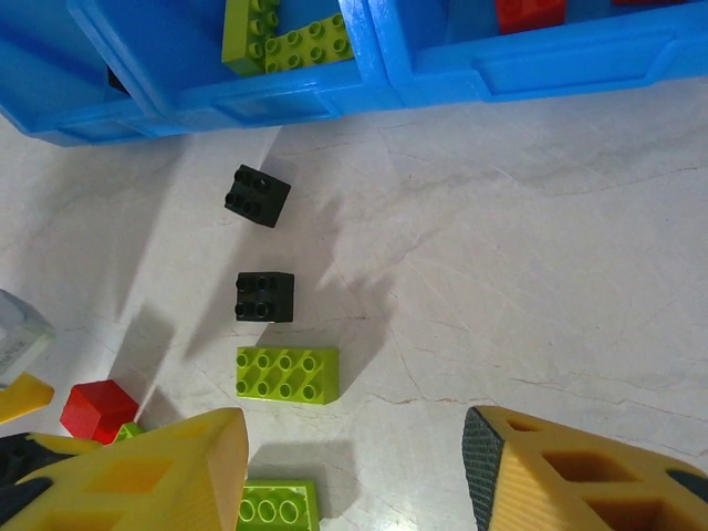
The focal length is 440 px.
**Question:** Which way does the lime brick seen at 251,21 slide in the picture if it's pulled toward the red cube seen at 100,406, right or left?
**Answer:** Left.

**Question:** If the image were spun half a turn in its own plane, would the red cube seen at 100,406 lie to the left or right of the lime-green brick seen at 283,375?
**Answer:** Right.

